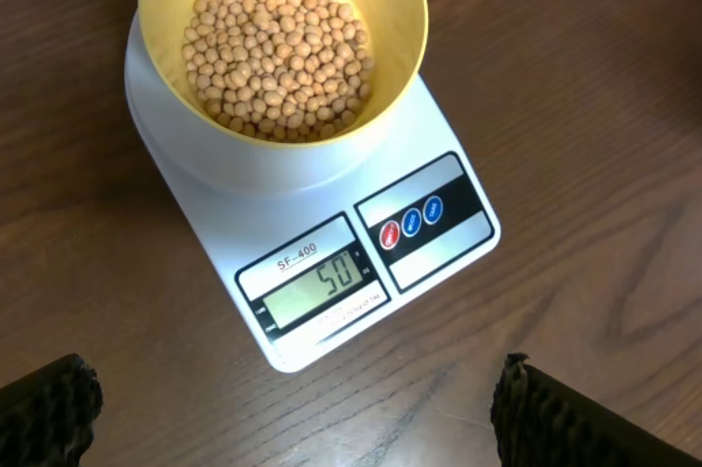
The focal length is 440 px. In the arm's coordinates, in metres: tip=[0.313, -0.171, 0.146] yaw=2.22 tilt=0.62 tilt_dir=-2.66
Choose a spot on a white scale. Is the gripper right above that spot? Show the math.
White scale: at (330, 252)
Going straight down, the gripper lands at: (267, 338)
Offset right in the picture ≈ 0.032 m
Offset up in the picture ≈ 0.045 m
Picture right, in the arm's axes = (cos(yaw), sin(yaw)) = (cos(2.22), sin(2.22)) = (-0.605, 0.797)
Picture up, in the arm's axes = (-sin(yaw), cos(yaw)) = (-0.797, -0.605)
Move = offset right × picture right + offset up × picture up = 0.032 × (-0.605, 0.797) + 0.045 × (-0.797, -0.605) = (-0.055, -0.002) m
New position = tip + move = (0.313, -0.171) + (-0.055, -0.002) = (0.258, -0.173) m
Length of the move = √((-0.055)² + (-0.002)²) = 0.055 m
Lined up (within 0.02 m)? 0.055 ≥ 0.02, so no
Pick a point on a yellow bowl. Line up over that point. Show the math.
Yellow bowl: at (390, 8)
Going straight down, the gripper lands at: (267, 338)
Offset right in the picture ≈ 0.052 m
Offset up in the picture ≈ 0.154 m
Picture right, in the arm's axes = (cos(yaw), sin(yaw)) = (cos(2.22), sin(2.22)) = (-0.605, 0.797)
Picture up, in the arm's axes = (-sin(yaw), cos(yaw)) = (-0.797, -0.605)
Move = offset right × picture right + offset up × picture up = 0.052 × (-0.605, 0.797) + 0.154 × (-0.797, -0.605) = (-0.154, -0.052) m
New position = tip + move = (0.313, -0.171) + (-0.154, -0.052) = (0.159, -0.223) m
Length of the move = √((-0.154)² + (-0.052)²) = 0.163 m
Already lined up (within 0.02 m)? 0.163 ≥ 0.02, so no
